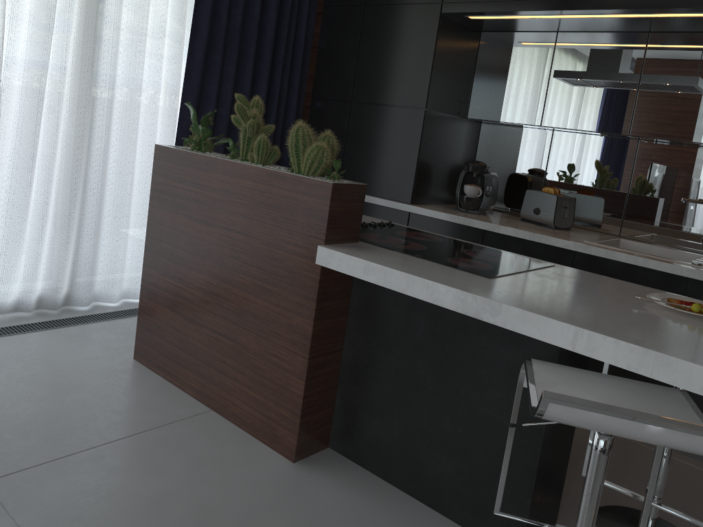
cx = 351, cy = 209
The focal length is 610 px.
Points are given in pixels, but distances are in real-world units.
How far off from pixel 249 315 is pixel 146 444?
0.54m

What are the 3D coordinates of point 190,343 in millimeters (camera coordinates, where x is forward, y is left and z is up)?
(2429, 645, -537)

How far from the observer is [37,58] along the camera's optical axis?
283 centimetres

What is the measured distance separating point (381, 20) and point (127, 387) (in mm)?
2508

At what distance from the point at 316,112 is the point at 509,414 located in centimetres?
272

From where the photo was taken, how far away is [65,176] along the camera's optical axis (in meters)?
3.07

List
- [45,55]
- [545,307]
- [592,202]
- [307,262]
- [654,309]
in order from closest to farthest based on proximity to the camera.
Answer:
1. [545,307]
2. [654,309]
3. [307,262]
4. [45,55]
5. [592,202]

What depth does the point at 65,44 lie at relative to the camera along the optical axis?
2.92 m

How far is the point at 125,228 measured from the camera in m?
3.32

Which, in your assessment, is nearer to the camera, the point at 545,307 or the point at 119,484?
the point at 545,307

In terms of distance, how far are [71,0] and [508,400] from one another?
264 centimetres

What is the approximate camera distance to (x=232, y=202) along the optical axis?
2.26 metres

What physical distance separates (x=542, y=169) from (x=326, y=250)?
89.2 inches

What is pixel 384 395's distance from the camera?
2.03 metres

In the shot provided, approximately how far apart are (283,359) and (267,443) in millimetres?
319

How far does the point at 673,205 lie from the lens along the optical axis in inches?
129

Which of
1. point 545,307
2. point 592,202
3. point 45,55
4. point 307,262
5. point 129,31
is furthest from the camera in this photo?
point 592,202

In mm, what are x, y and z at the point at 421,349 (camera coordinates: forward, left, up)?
(1931, -224, -447)

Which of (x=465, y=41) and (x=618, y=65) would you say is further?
(x=465, y=41)

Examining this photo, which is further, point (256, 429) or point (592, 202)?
point (592, 202)

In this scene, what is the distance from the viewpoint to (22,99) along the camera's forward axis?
2.86 meters

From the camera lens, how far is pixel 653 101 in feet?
10.4

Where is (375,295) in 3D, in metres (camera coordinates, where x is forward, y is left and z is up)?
(2.05, -0.08, -0.29)
